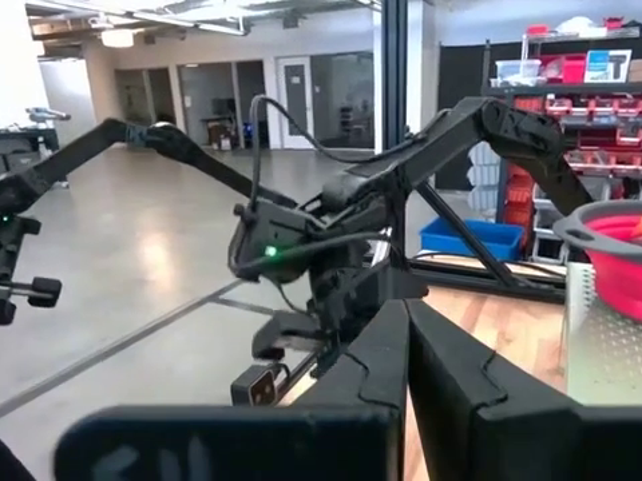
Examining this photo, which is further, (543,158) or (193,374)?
(193,374)

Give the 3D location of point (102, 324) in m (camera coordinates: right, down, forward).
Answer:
(-1.217, 0.470, 2.527)

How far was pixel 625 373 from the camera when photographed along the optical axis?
0.945ft

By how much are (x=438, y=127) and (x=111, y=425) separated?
48.8 cm

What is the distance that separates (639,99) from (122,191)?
17.627 feet

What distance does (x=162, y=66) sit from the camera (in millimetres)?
5490

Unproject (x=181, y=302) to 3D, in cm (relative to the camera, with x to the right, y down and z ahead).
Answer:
(-84.3, 38.1, 271.8)

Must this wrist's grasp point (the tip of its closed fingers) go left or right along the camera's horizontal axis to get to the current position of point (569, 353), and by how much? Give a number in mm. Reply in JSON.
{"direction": "right", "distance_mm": 172}

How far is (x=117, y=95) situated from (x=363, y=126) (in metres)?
3.075

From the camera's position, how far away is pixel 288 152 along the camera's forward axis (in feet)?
19.036

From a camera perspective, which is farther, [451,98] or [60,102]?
[60,102]

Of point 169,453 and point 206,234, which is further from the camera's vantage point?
point 206,234

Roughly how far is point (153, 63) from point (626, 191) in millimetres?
5358

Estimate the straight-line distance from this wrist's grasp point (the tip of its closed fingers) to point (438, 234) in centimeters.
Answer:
247.3

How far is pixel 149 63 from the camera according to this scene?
5488 millimetres

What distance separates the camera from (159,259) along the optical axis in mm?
3461

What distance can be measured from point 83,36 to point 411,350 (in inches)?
255.65

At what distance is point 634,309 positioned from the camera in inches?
13.26

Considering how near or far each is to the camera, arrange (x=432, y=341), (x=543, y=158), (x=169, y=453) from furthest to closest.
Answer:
(x=543, y=158) > (x=432, y=341) > (x=169, y=453)

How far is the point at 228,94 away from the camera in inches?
216.70

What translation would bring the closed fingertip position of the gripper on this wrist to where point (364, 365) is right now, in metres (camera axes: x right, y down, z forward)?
(-0.013, 0.001, -0.039)

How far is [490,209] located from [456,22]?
2.703 m

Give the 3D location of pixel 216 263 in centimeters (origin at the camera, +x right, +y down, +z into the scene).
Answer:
(-76.9, 17.5, 329.7)

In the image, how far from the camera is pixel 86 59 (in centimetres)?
545.8

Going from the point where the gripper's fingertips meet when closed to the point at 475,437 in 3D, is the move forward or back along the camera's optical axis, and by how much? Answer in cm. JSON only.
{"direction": "back", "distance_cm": 5.2}

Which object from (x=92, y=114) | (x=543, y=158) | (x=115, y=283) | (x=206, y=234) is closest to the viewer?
(x=543, y=158)

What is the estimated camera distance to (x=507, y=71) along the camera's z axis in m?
2.551
